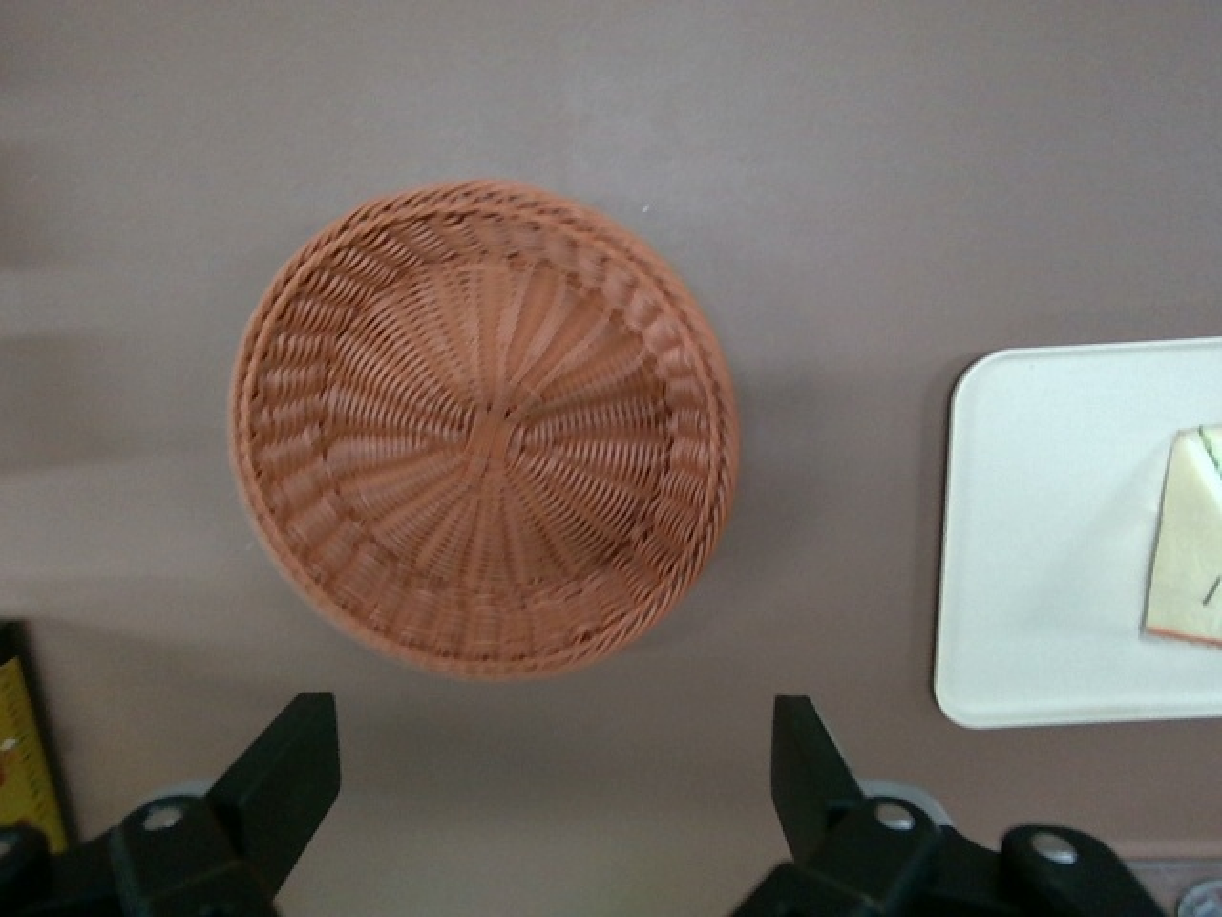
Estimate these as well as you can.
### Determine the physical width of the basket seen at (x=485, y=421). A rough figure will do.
Best guess: 0.29 metres.

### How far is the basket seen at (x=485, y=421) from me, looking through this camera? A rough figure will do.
About 0.46 metres from the camera.

